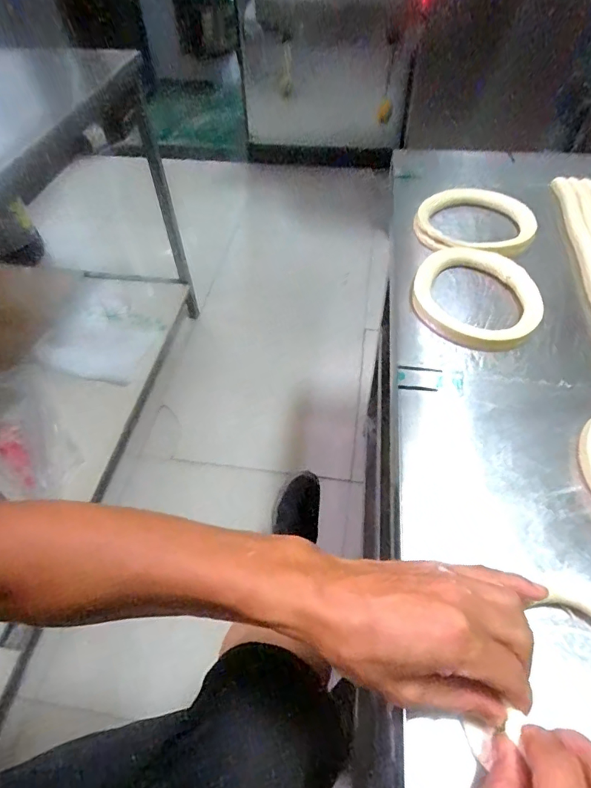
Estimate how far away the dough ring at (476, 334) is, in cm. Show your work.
Edges: (410, 298), (542, 299)
Actual span: about 14.8 cm
Span in the image = sqrt((542 - 410)^2 + (299 - 298)^2) = 132 px
Focal length: about 470 px
Depth = focal length * actual span / span in the image = 470 * 14.8 / 132 = 52.7 cm
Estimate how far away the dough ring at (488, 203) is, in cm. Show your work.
Edges: (414, 216), (537, 225)
Actual span: about 16.2 cm
Span in the image = sqrt((537 - 414)^2 + (225 - 216)^2) = 123 px
Depth = focal length * actual span / span in the image = 470 * 16.2 / 123 = 61.9 cm
